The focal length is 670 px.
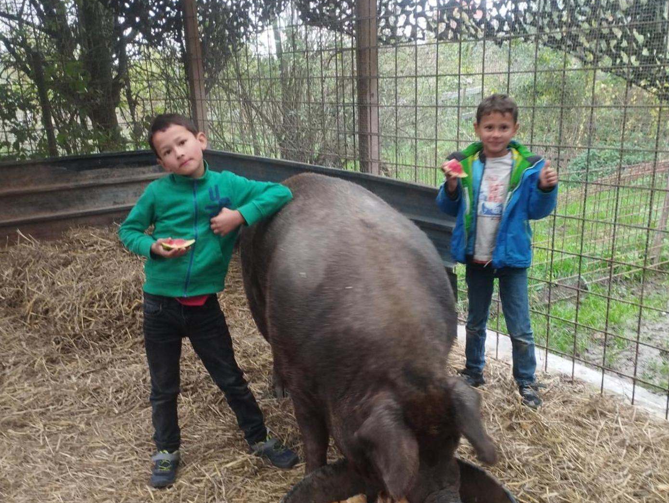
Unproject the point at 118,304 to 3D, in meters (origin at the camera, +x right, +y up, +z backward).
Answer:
(-1.70, -0.42, -5.35)

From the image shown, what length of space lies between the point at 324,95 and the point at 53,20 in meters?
3.09

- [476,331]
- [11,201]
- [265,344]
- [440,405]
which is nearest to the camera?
[440,405]

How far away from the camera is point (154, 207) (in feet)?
10.9

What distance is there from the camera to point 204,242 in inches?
131

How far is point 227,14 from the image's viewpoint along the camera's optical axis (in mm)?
6743

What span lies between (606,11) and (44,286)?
4.69 meters

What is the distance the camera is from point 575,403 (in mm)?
3942

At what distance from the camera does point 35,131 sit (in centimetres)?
692

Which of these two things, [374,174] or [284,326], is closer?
[284,326]

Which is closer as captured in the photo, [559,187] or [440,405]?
[440,405]

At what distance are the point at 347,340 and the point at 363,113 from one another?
3108 mm

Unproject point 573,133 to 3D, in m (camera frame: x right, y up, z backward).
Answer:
(1.67, 0.82, -4.66)

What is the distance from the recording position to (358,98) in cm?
539

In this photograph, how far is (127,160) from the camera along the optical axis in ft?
23.7

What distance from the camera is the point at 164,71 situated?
7.30 metres

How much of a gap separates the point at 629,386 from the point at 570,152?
1639mm

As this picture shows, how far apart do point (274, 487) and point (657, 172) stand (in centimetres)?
388

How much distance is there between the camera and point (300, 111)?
238 inches

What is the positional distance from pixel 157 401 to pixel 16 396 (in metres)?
1.55

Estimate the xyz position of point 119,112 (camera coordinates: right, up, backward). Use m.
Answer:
(-2.31, 1.49, -7.34)

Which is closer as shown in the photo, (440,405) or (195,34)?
(440,405)

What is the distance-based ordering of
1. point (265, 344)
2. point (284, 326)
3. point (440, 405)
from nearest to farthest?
point (440, 405)
point (284, 326)
point (265, 344)
